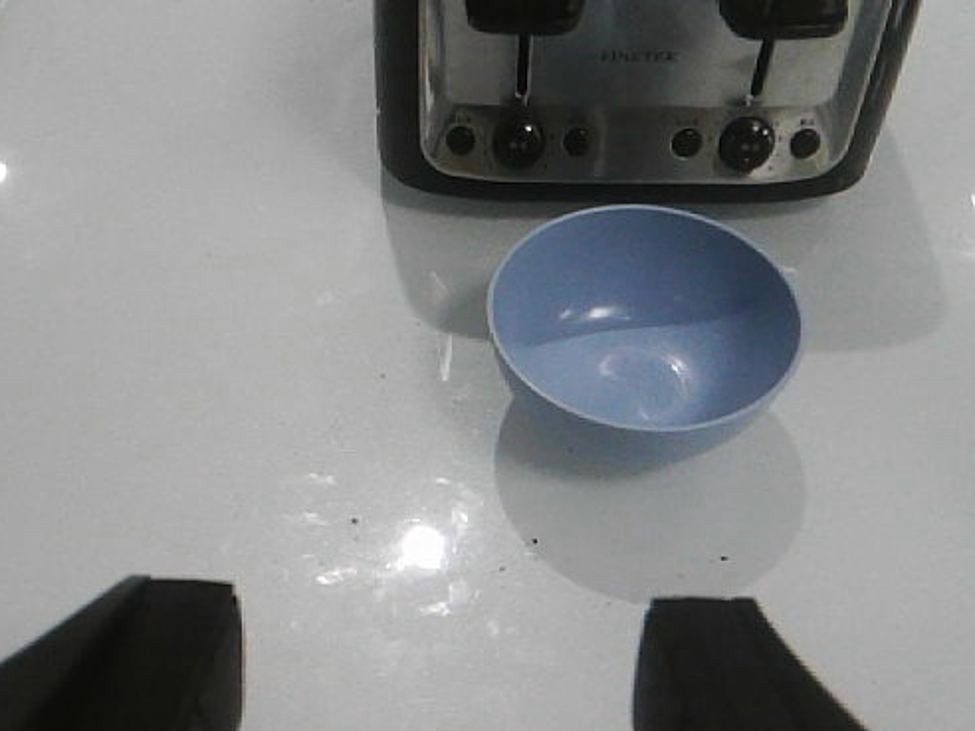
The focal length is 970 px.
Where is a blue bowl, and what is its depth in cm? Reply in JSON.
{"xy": [639, 315], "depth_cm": 47.9}
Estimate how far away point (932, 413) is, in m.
0.451
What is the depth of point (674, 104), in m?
0.490
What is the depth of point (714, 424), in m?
0.374
